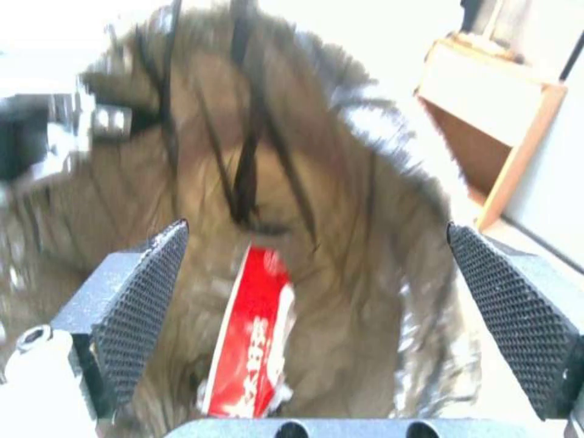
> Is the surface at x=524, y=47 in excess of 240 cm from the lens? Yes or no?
No
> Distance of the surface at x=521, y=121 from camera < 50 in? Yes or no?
Yes
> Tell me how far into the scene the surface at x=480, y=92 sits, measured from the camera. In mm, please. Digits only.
1041
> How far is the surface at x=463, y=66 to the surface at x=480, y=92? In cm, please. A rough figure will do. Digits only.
9
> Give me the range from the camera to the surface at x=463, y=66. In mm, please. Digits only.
1065
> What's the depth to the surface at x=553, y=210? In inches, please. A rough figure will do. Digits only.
47
